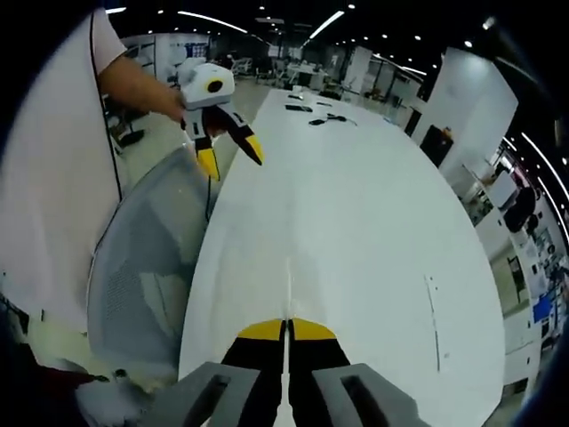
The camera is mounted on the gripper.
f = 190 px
the spot at pixel (397, 100) depth (from camera): 4.21 metres
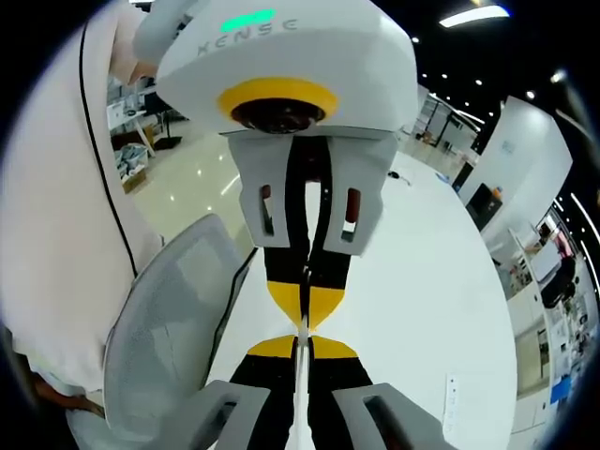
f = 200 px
the spot at pixel (451, 120) depth (from camera): 3.69 metres
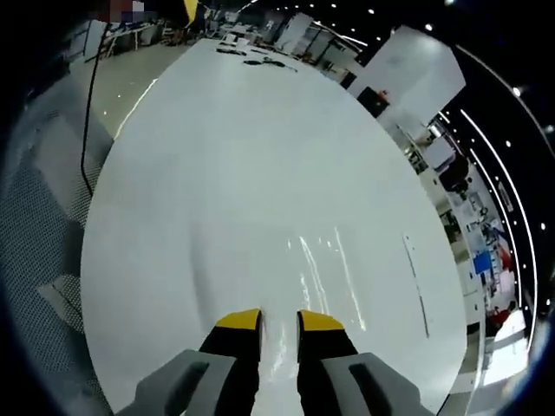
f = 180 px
the spot at pixel (336, 264) depth (from camera): 0.25 metres
